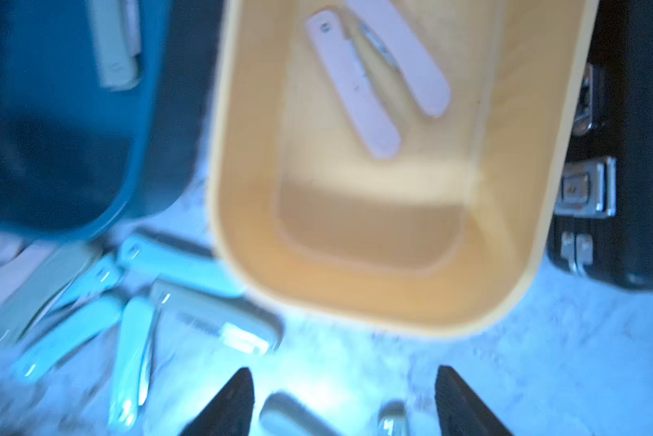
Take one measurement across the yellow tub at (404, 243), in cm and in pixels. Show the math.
Real size ≈ 16.3 cm
Opposite edges: (214, 120), (562, 166)
Size in the image = sqrt((562 - 214)^2 + (166 - 120)^2) = 351 px
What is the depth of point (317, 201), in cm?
19.1
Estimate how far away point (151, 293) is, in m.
0.196
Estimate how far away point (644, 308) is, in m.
0.194
